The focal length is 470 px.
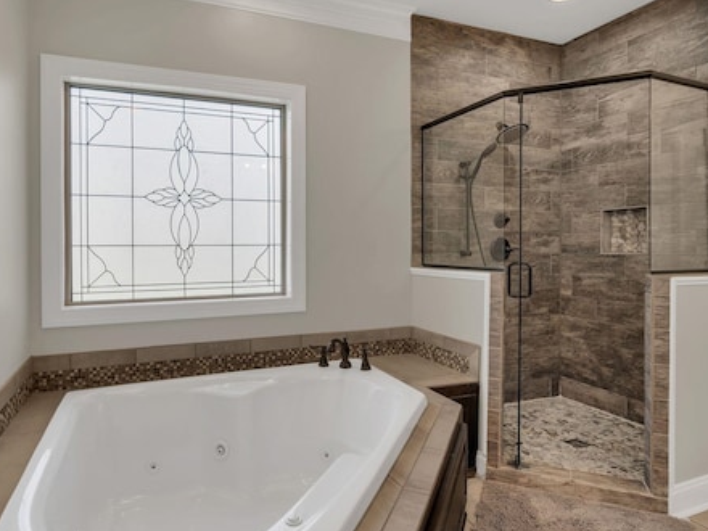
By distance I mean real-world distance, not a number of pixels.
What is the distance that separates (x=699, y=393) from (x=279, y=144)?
2.43 meters

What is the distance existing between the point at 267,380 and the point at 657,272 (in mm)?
1911

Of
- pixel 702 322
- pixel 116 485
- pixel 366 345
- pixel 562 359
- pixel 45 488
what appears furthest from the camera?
pixel 562 359

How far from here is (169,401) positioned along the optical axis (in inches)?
80.9

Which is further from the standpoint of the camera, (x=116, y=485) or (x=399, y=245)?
(x=399, y=245)

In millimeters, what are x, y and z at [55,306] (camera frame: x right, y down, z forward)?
(-1395, 191, 2116)

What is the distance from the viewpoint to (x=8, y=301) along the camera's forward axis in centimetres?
178

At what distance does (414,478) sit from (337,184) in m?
1.73

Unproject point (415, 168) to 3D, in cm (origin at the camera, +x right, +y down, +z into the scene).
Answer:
(38, -61, 298)

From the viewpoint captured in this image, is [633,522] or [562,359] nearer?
[633,522]

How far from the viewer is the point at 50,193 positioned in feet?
6.88

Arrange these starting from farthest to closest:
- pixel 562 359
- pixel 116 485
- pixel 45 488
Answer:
1. pixel 562 359
2. pixel 116 485
3. pixel 45 488

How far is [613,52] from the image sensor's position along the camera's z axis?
10.5ft

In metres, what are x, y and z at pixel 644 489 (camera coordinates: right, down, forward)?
(1.32, 1.03, 2.22)

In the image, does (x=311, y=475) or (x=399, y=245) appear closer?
(x=311, y=475)

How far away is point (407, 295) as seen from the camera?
2.96m

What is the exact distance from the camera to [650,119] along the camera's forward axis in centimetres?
242

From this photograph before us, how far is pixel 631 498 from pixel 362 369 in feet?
4.38

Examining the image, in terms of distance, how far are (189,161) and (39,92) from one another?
0.72 meters

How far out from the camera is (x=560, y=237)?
3475mm

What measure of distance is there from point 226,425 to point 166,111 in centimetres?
161

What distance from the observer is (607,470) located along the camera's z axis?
2.41 metres

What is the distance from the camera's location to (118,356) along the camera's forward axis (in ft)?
7.34
